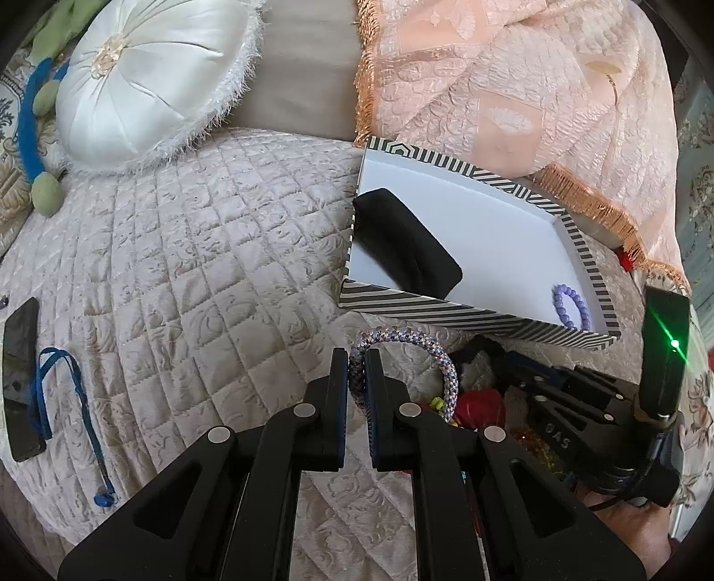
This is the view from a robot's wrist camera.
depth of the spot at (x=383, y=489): 13.7 cm.
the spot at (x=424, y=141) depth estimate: 33.3 cm.
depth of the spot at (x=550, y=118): 25.6 cm.
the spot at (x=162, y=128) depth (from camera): 22.7 cm.
